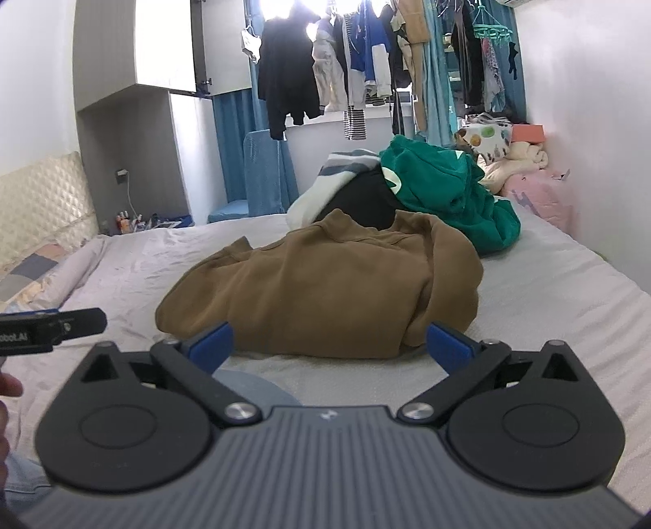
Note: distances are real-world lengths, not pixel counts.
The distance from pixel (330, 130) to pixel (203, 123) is 1.18 metres.
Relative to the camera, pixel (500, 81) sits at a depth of 1.59 metres.
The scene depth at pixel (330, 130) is 2.72 metres.
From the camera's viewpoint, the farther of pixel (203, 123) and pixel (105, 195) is pixel (203, 123).
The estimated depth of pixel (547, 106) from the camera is 1.81 metres.
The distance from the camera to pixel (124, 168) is 1.69 metres.
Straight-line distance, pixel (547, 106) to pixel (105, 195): 3.32 metres.
